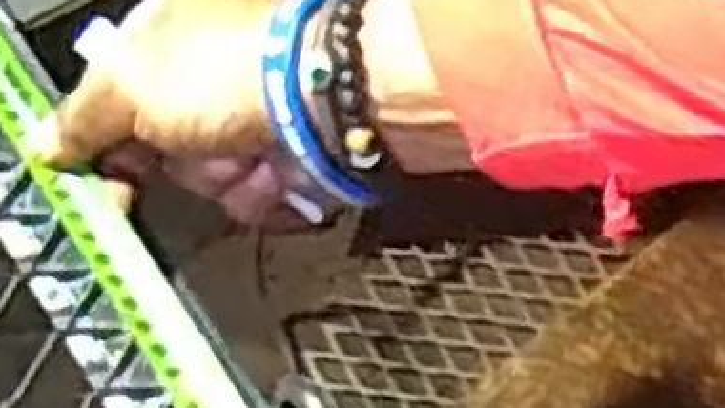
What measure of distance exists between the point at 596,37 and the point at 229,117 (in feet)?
0.38

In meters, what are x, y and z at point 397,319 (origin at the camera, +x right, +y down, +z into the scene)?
(0.026, 0.087, 1.138)

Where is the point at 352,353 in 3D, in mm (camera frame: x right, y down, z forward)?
(-8, 111, 1120)

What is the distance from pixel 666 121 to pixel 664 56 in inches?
0.78

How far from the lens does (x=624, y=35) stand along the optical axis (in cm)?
39.6

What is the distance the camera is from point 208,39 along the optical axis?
0.46 m

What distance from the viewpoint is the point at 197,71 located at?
1.498 ft

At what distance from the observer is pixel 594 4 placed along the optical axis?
40.1 centimetres

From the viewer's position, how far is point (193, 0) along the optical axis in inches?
18.53

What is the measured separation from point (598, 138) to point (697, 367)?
2.416 feet

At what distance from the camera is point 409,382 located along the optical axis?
110.7 cm

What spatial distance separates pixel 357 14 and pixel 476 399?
2.290 feet

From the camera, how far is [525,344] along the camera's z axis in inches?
43.94

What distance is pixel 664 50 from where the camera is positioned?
1.284 feet

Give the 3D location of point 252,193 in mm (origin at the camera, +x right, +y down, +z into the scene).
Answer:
(-37, -4, 507)

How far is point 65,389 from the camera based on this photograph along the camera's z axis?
0.51 meters

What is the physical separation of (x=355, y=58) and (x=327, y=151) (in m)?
0.03
